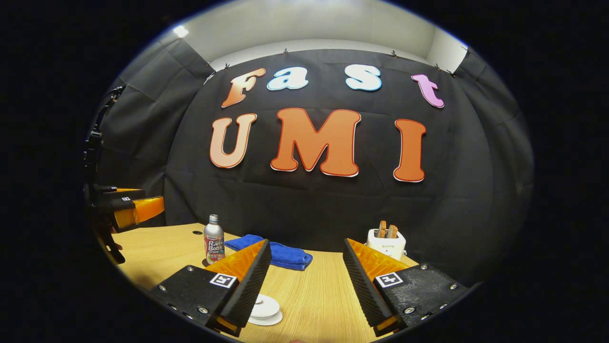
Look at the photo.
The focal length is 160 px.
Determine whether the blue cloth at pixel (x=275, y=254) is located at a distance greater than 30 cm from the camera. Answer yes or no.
yes
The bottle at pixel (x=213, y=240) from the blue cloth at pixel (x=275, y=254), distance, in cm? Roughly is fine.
24 cm
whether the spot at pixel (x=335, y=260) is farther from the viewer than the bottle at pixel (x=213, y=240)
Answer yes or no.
yes
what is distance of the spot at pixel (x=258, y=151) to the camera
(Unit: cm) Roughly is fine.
63 cm
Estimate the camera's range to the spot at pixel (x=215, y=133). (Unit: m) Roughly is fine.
0.69 m
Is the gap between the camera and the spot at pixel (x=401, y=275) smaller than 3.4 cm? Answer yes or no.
no
